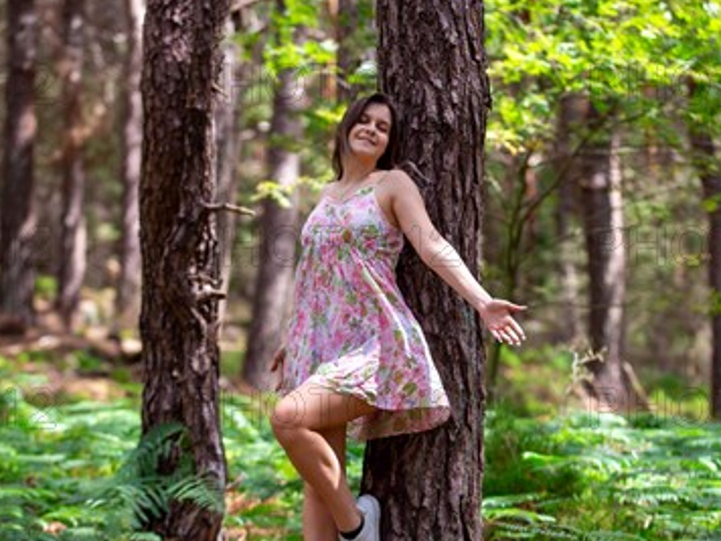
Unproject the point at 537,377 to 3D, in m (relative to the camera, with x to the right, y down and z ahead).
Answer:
(3.14, 1.90, 19.43)

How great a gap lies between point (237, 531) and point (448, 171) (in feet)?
9.76

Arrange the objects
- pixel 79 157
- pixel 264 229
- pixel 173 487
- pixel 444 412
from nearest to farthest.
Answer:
1. pixel 444 412
2. pixel 173 487
3. pixel 264 229
4. pixel 79 157

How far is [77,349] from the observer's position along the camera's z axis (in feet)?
51.9

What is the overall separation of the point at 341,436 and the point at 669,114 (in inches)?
218

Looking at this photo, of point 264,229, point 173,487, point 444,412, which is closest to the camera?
point 444,412

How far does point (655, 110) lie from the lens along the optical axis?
827 centimetres

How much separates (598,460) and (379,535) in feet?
7.71

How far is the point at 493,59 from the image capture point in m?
8.62

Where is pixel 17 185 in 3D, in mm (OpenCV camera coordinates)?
(-5358, -1325, 17376)

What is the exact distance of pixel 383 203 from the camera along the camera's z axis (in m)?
4.32

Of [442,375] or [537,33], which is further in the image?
[537,33]

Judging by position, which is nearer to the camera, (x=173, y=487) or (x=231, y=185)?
(x=173, y=487)

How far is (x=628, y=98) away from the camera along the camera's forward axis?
8423 millimetres

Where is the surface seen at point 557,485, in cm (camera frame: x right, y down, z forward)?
(115, 125, 635)

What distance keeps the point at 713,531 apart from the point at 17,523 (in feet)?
11.3

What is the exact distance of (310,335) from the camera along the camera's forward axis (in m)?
4.45

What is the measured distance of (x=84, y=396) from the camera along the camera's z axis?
12499mm

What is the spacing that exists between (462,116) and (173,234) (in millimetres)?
1962

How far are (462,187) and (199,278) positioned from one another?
1.87 meters

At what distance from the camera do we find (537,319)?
96.9ft

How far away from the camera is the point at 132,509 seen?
523cm
